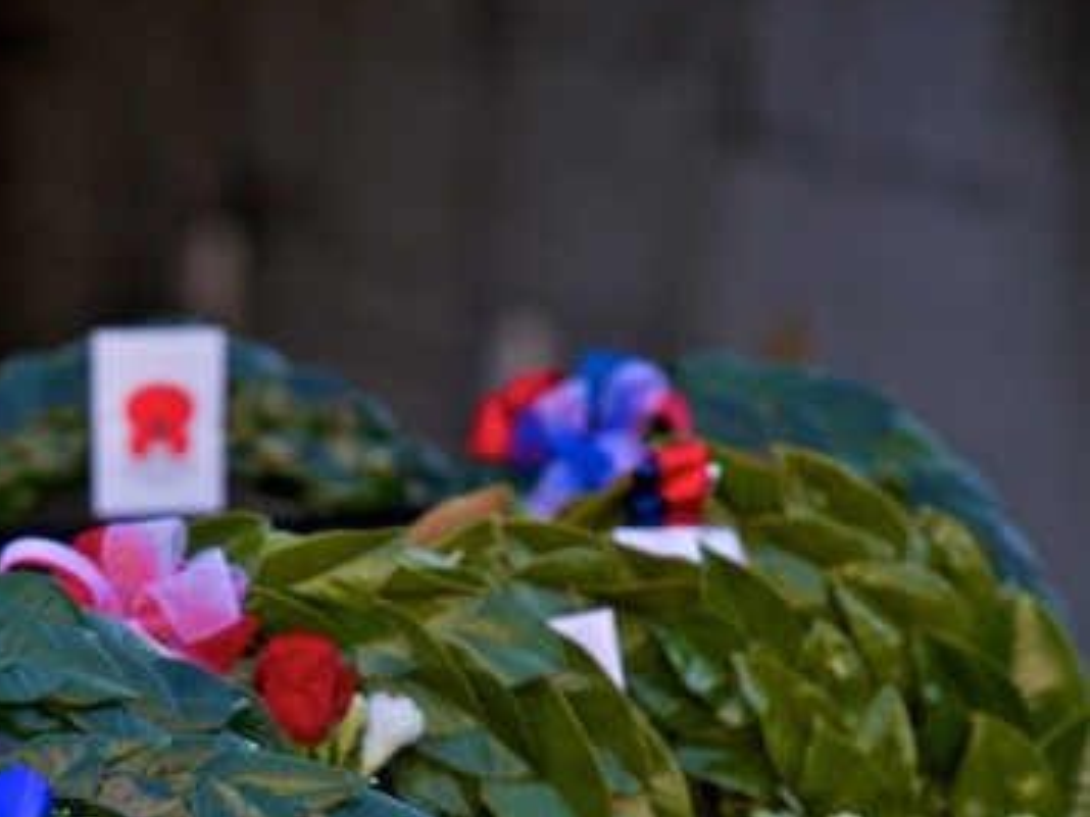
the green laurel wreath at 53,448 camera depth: 3.35 meters
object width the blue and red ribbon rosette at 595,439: 0.17 meters
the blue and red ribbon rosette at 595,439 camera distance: 3.18 meters
